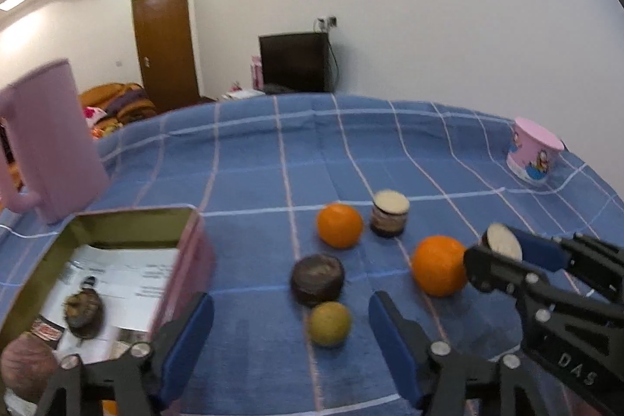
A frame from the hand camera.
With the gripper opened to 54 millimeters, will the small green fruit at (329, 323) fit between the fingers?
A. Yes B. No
A.
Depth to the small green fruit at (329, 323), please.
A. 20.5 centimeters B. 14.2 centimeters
B.
